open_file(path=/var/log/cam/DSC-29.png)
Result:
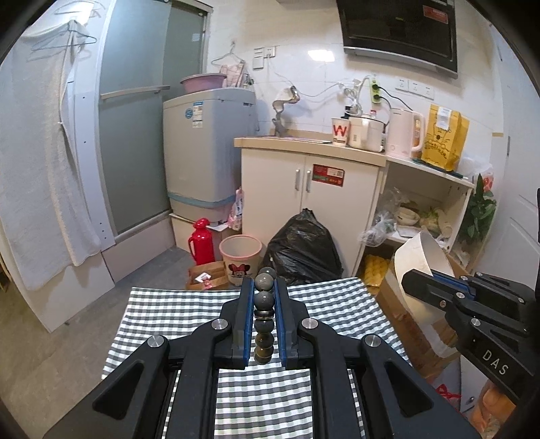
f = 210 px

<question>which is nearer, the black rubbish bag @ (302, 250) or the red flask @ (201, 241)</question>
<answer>The black rubbish bag</answer>
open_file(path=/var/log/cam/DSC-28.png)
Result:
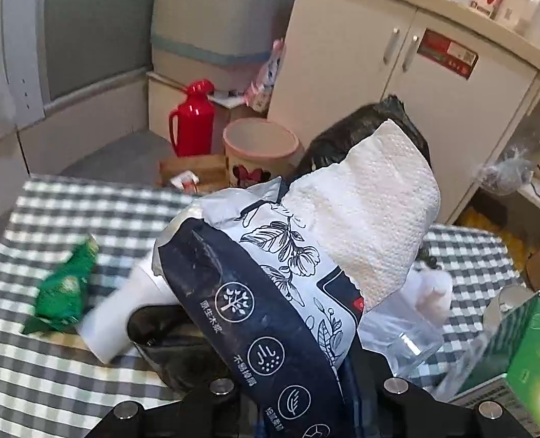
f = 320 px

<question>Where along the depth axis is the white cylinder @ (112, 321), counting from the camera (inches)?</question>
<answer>About 7.0 inches</answer>
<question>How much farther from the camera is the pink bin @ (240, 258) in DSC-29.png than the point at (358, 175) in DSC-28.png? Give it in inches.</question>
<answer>38.1 inches</answer>
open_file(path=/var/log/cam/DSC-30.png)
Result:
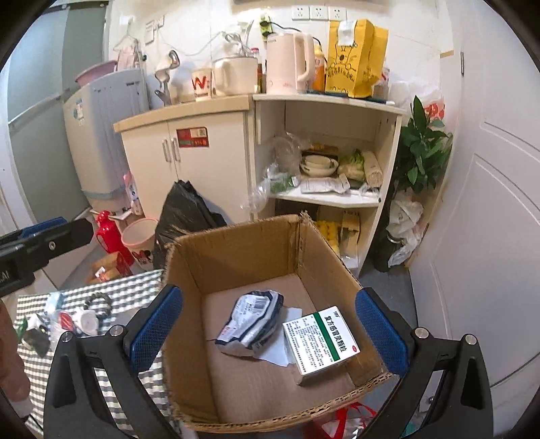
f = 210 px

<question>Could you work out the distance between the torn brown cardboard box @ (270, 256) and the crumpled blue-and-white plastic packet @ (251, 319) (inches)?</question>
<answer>About 4.9 inches</answer>
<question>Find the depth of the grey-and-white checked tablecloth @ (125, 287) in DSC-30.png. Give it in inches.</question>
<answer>About 13.5 inches</answer>
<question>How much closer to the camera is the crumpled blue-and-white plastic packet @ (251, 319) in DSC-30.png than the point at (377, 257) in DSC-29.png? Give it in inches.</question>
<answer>33.7 inches</answer>
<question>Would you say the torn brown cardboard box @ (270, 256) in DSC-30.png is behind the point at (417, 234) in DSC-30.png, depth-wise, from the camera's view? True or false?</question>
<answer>False</answer>
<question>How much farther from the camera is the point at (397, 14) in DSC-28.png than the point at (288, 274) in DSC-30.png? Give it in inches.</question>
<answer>8.5 inches</answer>
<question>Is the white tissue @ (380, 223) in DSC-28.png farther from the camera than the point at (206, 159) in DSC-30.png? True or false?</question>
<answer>False</answer>
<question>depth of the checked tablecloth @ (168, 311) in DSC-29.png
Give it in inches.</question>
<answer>About 15.6 inches</answer>
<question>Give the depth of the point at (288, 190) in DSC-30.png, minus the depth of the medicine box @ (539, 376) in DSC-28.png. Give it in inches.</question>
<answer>27.1 inches</answer>
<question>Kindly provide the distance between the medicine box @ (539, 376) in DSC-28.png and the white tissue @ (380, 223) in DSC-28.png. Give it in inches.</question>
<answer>About 4.5 inches</answer>
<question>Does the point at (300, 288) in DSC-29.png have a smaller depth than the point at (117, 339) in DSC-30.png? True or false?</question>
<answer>False</answer>
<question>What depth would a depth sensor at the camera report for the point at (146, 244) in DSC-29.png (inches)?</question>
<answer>About 51.5 inches</answer>
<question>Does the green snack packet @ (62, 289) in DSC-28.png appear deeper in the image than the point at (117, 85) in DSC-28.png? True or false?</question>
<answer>False</answer>
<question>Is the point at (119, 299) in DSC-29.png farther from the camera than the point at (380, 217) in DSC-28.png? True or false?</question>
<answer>True</answer>
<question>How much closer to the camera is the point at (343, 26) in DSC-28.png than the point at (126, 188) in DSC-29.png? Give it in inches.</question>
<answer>13.2 inches</answer>
